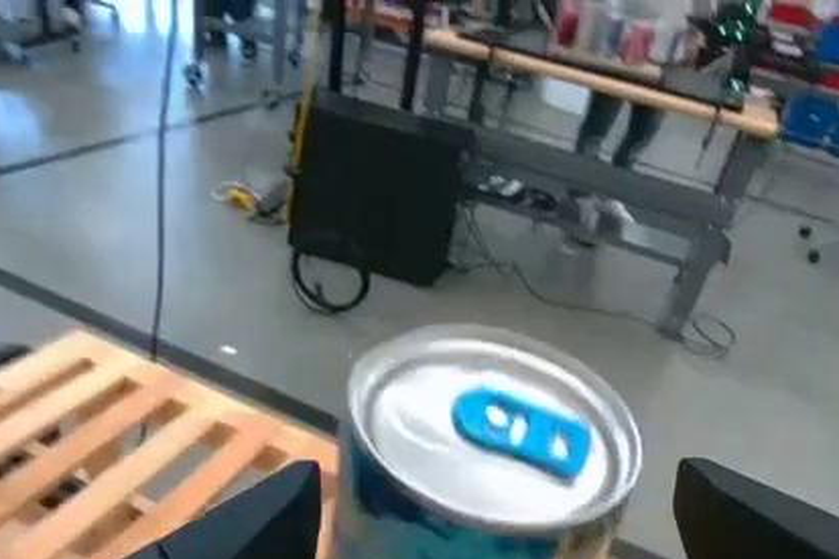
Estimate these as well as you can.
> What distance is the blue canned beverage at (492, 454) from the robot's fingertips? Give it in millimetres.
6 millimetres
